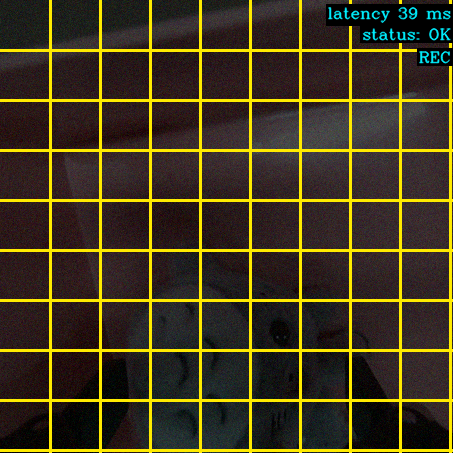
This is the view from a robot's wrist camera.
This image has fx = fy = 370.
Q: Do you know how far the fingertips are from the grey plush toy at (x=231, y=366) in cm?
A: About 3.0cm.
